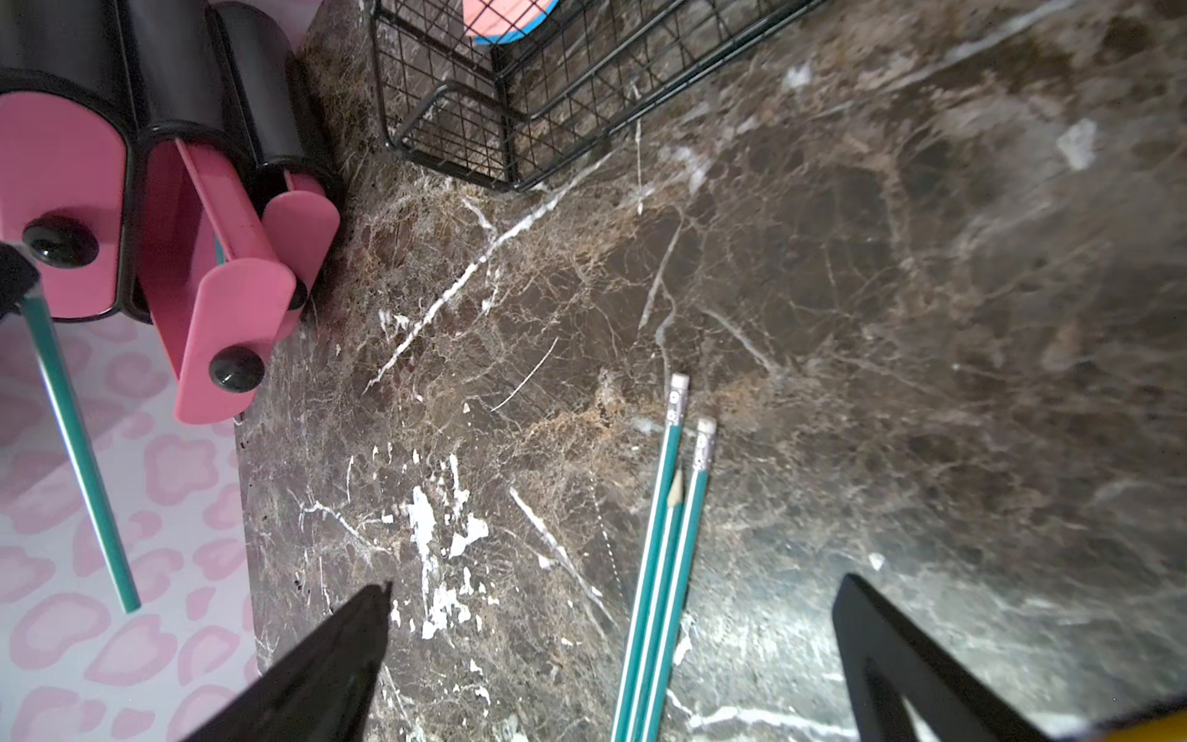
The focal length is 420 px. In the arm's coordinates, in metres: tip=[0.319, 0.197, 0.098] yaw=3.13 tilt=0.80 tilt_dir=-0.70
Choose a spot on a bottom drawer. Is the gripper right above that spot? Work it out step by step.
Bottom drawer: pixel (302, 225)
Where the gripper would land: (741, 514)
Error right in the picture ~ -0.331 m
Error up in the picture ~ 0.162 m
Picture right, in the arm's axes = (cos(yaw), sin(yaw)) = (cos(3.13), sin(3.13)) = (-1.000, 0.012)
Picture up, in the arm's axes = (-sin(yaw), cos(yaw)) = (-0.012, -1.000)
Move = error right * picture right + error up * picture up = -0.331 * (-1.000, 0.012) + 0.162 * (-0.012, -1.000) = (0.329, -0.166) m
Goal = tip + move = (0.319, 0.197) + (0.329, -0.166) = (0.648, 0.031) m
Distance to move = sqrt(0.329**2 + (-0.166)**2) = 0.369 m
Lined up (within 0.02 m)? 0.369 >= 0.02, so no
